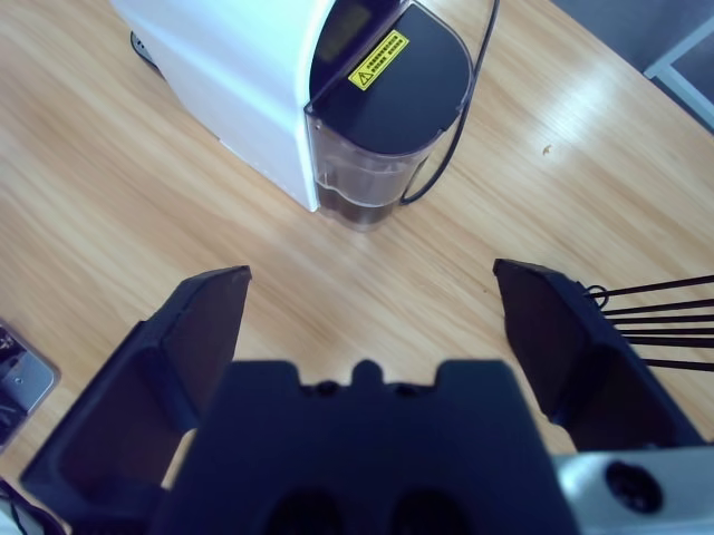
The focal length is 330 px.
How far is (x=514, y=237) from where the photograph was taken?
37.2cm

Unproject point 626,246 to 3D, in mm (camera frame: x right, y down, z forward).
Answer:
(305, -43, 385)

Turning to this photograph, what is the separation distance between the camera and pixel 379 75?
19.5cm

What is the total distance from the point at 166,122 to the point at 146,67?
69 mm

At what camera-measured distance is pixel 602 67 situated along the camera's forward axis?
1.361 ft

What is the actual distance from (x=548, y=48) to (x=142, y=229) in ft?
1.70

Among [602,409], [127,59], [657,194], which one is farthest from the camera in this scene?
[657,194]

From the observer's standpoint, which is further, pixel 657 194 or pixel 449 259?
pixel 657 194

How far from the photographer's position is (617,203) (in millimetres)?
391

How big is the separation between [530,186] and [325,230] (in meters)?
0.24

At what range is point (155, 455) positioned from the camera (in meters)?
0.08

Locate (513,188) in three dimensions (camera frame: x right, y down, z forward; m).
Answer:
(0.169, -0.108, 0.379)

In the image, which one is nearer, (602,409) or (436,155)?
(602,409)

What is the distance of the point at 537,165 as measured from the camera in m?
0.39

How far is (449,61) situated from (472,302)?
23.0 cm

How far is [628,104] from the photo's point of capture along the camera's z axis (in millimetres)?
412

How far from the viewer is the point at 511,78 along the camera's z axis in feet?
1.30

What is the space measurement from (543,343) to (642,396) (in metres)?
0.03

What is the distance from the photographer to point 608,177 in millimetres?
394

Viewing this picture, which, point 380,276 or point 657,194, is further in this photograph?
point 657,194

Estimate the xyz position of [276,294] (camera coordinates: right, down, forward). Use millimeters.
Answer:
(-91, 12, 336)

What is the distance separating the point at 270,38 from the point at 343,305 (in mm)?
232

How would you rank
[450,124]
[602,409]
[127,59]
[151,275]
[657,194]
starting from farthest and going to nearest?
[657,194], [127,59], [151,275], [450,124], [602,409]
